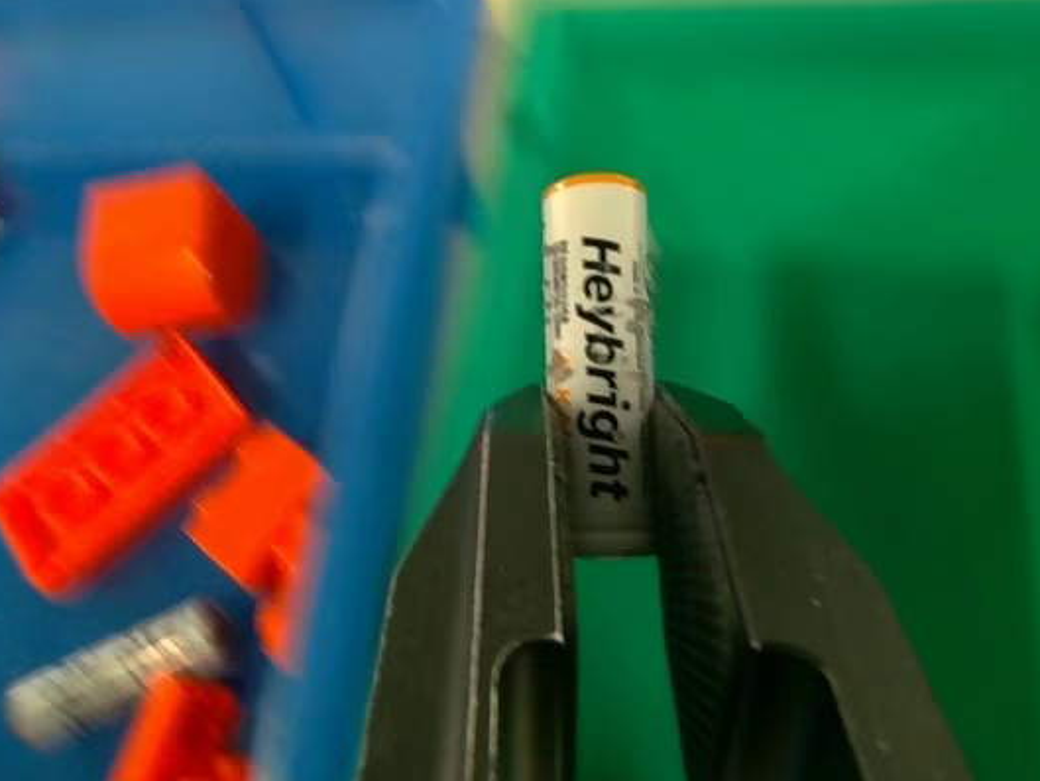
The length of the battery @ x=598, y=242 is about 0.05 metres.
From the camera's viewpoint, the farther of the battery @ x=598, y=242 and the green bin @ x=966, y=357 is the green bin.
